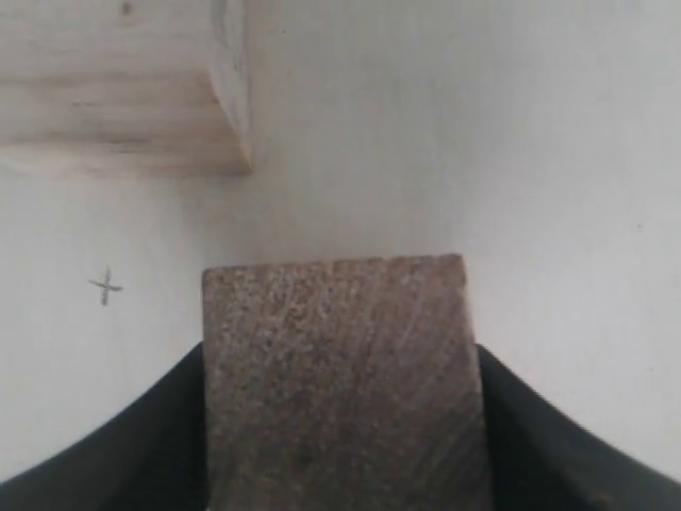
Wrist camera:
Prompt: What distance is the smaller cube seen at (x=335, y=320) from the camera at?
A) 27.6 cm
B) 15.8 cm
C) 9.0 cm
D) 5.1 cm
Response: C

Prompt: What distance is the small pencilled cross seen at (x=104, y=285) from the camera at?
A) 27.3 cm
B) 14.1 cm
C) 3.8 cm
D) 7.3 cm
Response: B

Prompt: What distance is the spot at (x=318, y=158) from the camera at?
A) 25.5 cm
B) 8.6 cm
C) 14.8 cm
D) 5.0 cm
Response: C

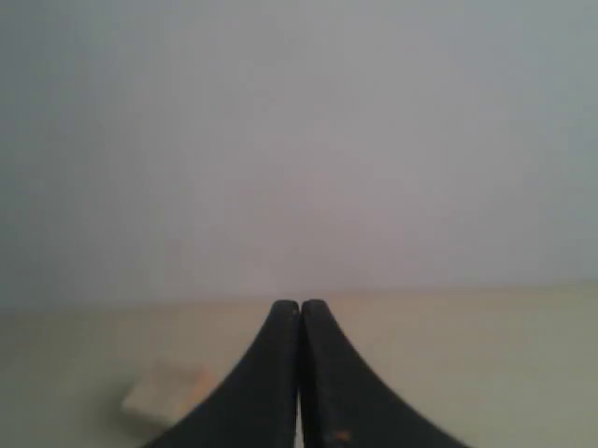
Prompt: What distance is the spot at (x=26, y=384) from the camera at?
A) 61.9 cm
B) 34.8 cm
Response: A

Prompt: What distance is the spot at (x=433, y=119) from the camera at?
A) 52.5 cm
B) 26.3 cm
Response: A

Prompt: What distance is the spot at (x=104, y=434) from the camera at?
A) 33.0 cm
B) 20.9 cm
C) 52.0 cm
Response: C

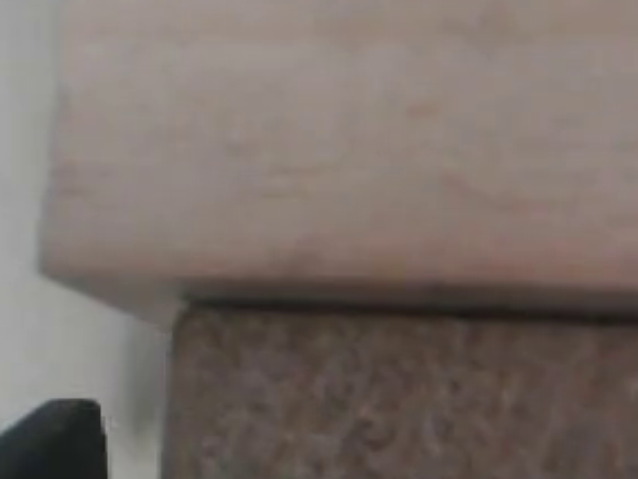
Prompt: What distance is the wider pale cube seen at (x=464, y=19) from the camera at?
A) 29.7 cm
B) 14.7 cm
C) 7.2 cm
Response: C

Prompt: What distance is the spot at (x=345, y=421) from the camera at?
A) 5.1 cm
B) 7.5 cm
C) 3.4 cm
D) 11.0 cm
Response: B

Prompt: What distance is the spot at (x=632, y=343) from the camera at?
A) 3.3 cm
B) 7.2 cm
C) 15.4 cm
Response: B

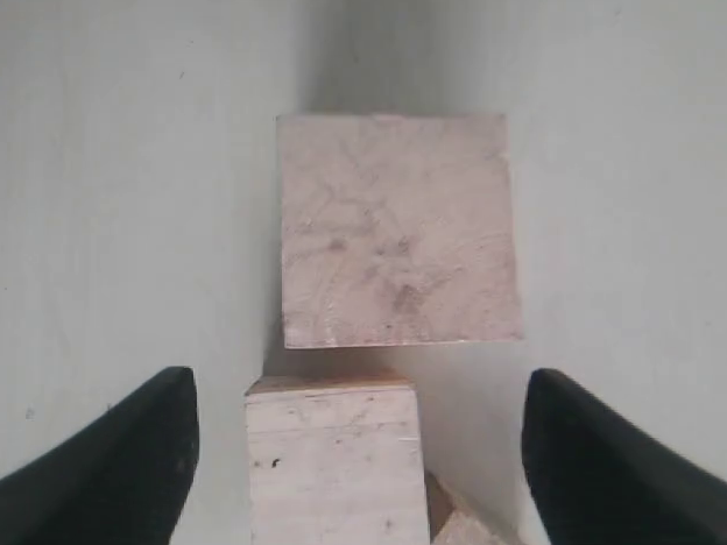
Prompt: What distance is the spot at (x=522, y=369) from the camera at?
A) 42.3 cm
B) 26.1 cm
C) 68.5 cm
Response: B

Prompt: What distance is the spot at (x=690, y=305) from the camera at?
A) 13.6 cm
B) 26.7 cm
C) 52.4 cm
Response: B

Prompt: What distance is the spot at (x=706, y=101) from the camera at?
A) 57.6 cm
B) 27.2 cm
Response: B

